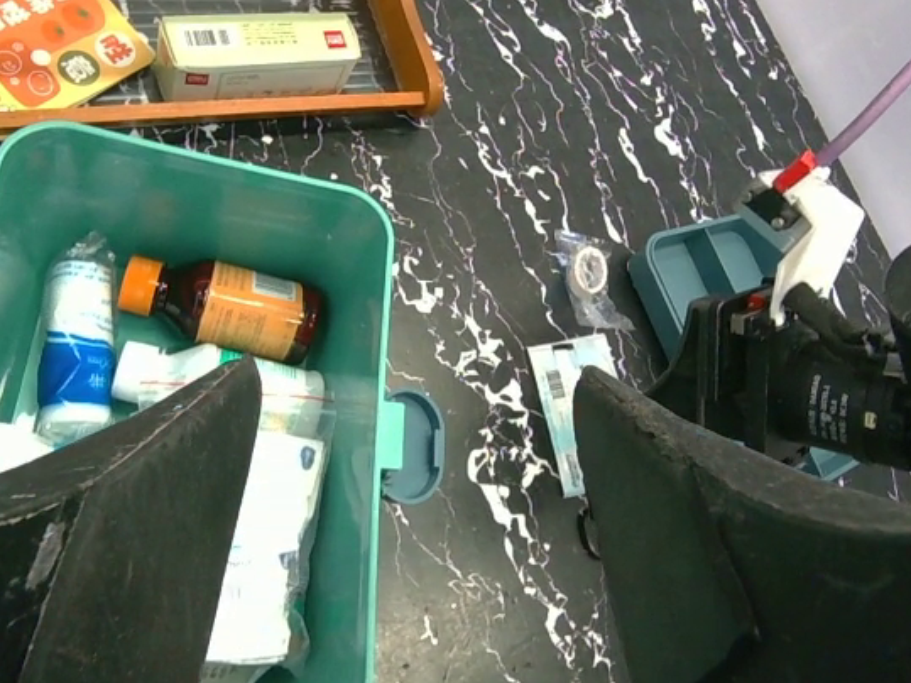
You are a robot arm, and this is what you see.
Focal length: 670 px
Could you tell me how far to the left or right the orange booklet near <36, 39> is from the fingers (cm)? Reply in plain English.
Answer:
Best guess: 21.8cm left.
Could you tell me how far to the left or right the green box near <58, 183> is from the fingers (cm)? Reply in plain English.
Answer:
Best guess: 15.4cm left.
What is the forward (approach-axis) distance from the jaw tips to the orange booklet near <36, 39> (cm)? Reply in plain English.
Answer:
Estimated 26.8cm.
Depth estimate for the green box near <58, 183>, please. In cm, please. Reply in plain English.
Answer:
About 28.1cm from the camera.
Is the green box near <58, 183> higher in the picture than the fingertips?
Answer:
Yes.
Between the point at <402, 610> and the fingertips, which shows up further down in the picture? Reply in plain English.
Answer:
The point at <402, 610> is further down in the picture.
